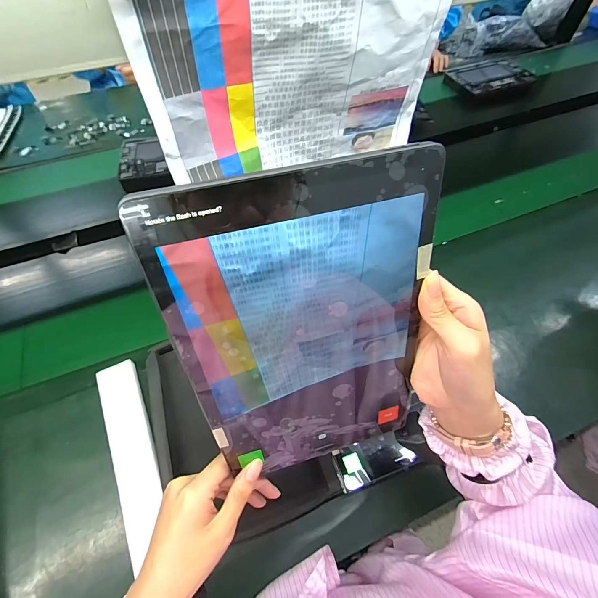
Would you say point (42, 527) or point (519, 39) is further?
point (519, 39)

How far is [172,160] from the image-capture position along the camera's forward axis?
308 millimetres

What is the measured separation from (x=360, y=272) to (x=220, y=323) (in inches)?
3.58

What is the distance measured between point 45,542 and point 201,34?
1.932 feet

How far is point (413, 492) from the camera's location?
17.90 inches

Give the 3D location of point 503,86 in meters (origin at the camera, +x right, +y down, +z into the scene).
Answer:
(0.725, -0.753, 1.146)

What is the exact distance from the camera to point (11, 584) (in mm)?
384

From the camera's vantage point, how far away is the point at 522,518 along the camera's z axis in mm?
272

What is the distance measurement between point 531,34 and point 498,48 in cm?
17.5

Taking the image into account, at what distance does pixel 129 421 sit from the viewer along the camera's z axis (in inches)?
18.64

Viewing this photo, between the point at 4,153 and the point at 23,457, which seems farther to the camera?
the point at 4,153

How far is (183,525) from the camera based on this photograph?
244mm

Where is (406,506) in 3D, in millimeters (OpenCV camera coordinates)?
(151, 292, 455)

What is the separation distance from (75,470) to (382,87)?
0.622 m

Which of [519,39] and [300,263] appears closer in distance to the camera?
[300,263]

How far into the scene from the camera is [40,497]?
0.437 m

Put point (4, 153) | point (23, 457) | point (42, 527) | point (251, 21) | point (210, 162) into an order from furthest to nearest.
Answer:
point (4, 153)
point (23, 457)
point (42, 527)
point (210, 162)
point (251, 21)

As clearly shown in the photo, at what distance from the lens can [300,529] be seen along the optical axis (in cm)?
43.2

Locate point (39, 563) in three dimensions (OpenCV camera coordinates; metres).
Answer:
(-0.317, 0.323, 0.395)

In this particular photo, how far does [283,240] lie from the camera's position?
0.176 metres

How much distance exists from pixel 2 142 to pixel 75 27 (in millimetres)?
993

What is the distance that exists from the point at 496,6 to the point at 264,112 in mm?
2086

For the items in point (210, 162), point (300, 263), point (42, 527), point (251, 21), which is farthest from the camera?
point (42, 527)
